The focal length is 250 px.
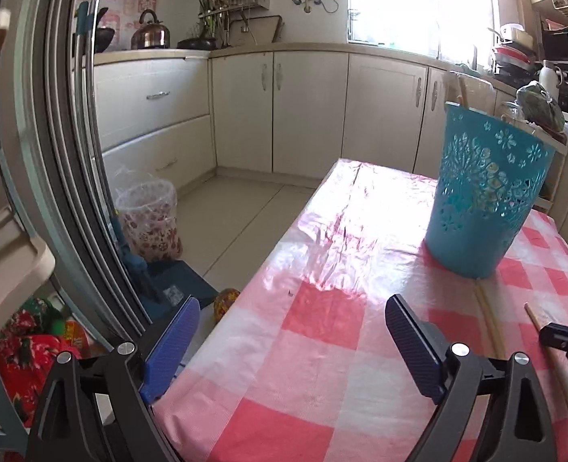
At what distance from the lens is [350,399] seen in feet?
0.389

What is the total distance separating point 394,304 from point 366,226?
0.187 meters

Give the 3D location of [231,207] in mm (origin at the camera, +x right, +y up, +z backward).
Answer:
(-259, 113, -1203)

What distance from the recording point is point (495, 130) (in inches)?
5.14

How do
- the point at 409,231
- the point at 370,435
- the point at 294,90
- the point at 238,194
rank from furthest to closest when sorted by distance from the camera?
1. the point at 238,194
2. the point at 294,90
3. the point at 409,231
4. the point at 370,435

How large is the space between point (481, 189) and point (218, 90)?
1383mm

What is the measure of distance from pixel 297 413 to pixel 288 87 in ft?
4.146

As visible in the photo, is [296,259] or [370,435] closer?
[370,435]

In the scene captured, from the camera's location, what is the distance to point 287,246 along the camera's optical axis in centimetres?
24.0

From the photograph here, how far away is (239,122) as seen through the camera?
127.3cm

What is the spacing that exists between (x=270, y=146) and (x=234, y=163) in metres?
0.264

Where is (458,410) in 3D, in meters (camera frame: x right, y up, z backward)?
(0.045, -0.047, -0.039)

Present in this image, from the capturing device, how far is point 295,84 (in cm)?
106.7

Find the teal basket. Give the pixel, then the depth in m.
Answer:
[483,196], 0.162 m

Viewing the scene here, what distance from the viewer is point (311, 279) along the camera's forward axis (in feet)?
0.676

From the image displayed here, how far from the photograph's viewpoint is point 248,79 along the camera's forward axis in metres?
1.117

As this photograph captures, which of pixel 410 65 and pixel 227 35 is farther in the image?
pixel 227 35

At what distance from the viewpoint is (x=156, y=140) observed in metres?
0.970
